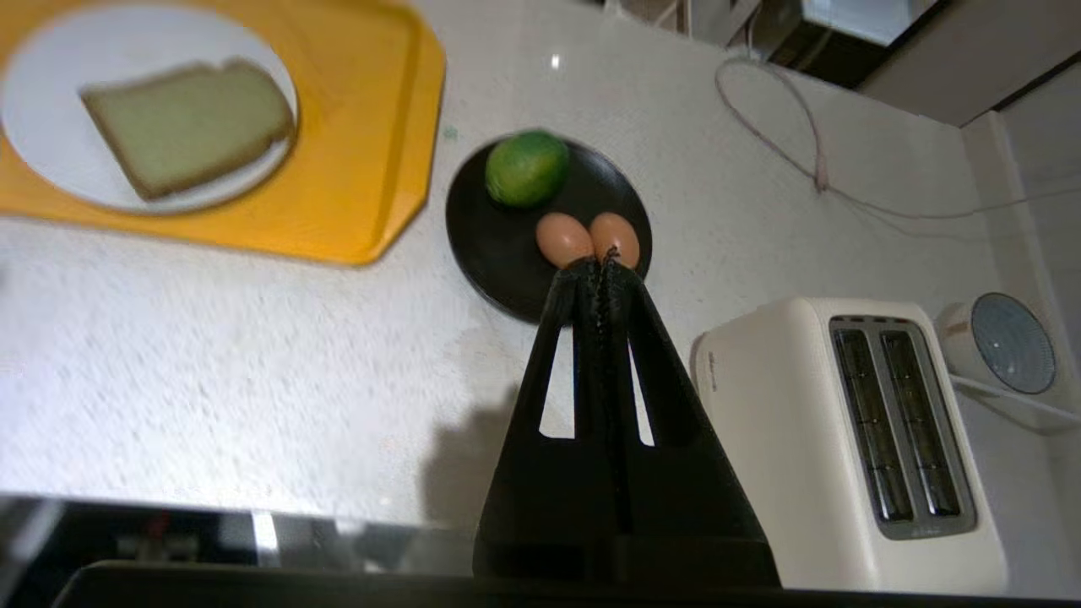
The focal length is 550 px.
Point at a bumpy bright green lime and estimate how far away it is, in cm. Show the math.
Location: (526, 169)
Edges: (485, 170), (567, 170)
Apparent span = 567 - 485 = 82 px
Physical span: about 7.3 cm
Depth = focal length * physical span / apparent span = 550 * 7.3 / 82 = 49.0 cm
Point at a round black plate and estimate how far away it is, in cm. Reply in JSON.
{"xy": [497, 253], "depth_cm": 49.4}
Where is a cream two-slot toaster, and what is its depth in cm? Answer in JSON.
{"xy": [853, 438], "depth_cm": 35.4}
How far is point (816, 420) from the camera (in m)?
0.37
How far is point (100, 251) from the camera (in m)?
0.41
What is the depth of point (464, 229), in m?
0.49
